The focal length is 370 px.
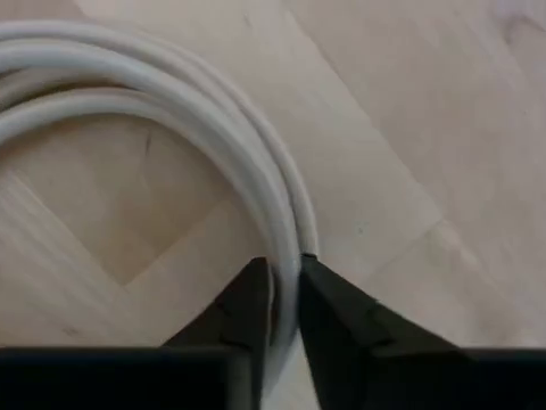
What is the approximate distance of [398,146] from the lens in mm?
117

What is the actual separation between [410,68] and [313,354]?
0.285 feet

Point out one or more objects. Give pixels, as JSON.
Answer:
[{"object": "strands", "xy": [284, 285]}]

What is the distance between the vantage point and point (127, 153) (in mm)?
106

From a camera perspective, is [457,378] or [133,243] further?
[133,243]

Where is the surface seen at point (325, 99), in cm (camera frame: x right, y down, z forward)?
(1.6, -3.2, 11.2)

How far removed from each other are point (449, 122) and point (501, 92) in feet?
0.059

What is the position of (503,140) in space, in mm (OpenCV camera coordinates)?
(72, -20, 121)

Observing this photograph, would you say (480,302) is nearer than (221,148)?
No

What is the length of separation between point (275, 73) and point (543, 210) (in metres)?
0.097

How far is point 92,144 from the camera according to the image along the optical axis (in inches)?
4.12

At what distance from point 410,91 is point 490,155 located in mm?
33

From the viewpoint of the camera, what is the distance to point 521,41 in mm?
117

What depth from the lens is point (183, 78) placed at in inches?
3.92

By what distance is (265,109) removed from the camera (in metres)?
0.110

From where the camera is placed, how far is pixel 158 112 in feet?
0.330

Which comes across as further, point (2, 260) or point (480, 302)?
point (480, 302)

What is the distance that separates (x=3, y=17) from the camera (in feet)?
0.319
